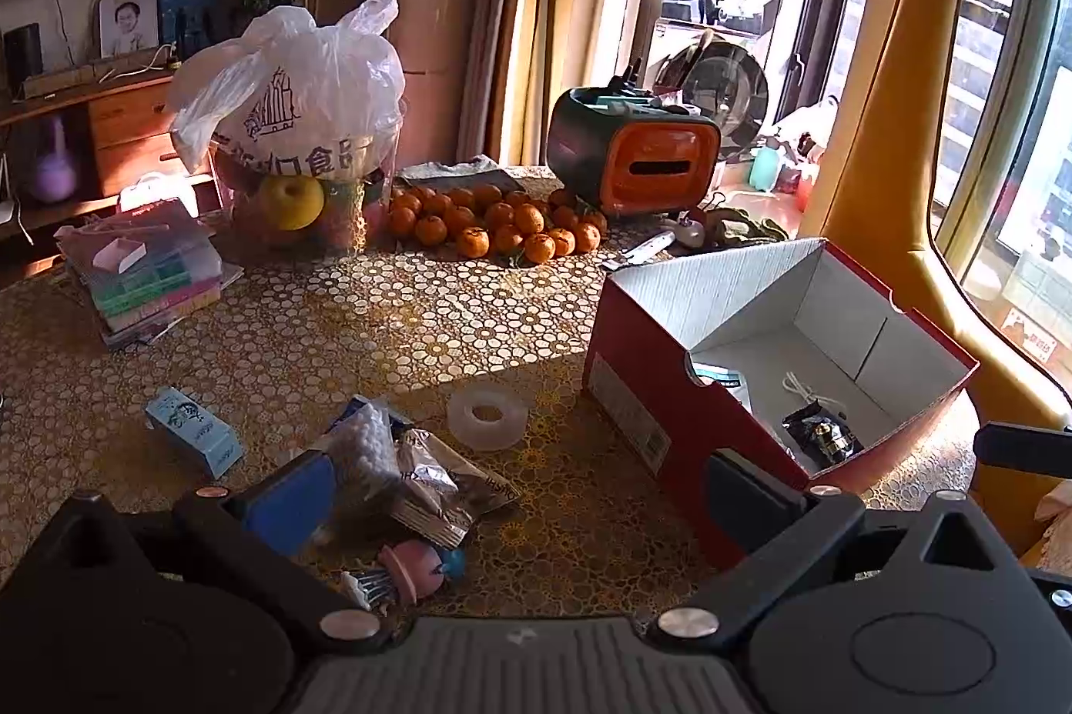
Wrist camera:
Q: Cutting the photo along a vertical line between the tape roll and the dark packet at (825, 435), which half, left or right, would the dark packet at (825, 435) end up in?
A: right
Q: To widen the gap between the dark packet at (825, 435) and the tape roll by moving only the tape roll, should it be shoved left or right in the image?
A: left
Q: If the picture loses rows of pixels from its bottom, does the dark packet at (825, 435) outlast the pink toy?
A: yes
